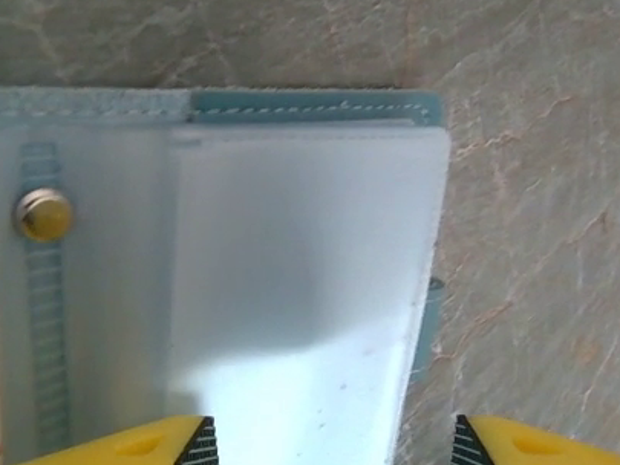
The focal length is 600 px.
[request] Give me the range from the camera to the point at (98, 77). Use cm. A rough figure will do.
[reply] 8cm.
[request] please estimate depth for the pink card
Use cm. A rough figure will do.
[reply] Not in frame.
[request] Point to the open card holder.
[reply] (303, 106)
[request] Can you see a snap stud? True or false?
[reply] True.
